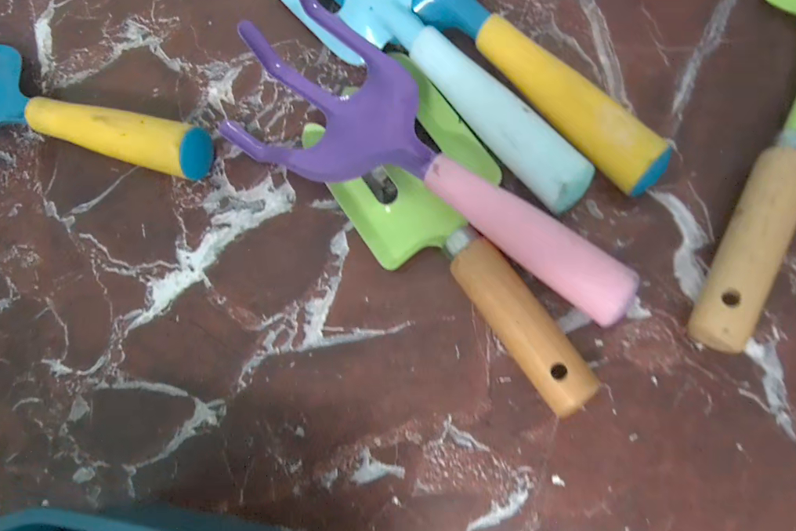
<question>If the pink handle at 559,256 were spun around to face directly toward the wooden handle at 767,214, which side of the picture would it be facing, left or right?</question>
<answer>right</answer>
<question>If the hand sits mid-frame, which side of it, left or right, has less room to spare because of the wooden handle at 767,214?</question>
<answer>right</answer>
